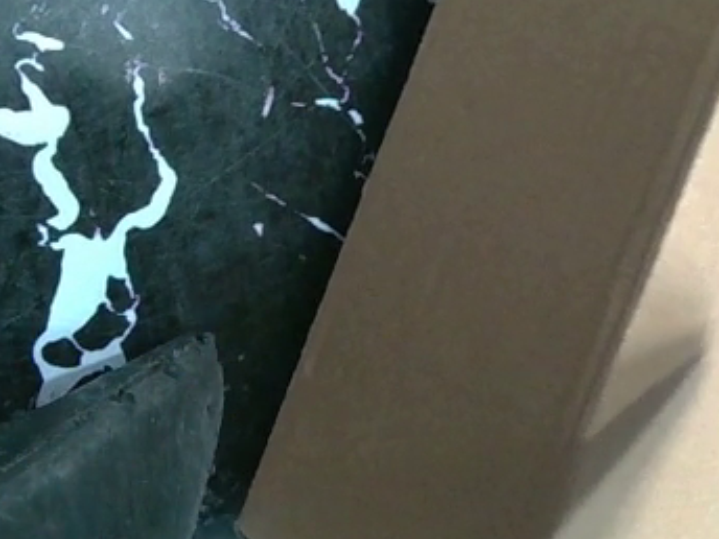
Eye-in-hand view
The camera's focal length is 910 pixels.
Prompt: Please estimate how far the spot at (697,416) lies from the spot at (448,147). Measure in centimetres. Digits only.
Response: 6.7

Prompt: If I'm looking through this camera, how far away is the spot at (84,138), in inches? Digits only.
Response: 5.3

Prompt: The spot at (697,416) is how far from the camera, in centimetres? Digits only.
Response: 15.9

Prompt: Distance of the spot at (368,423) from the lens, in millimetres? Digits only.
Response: 155

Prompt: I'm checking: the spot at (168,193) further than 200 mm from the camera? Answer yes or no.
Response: no

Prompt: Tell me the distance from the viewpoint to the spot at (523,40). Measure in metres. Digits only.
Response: 0.143

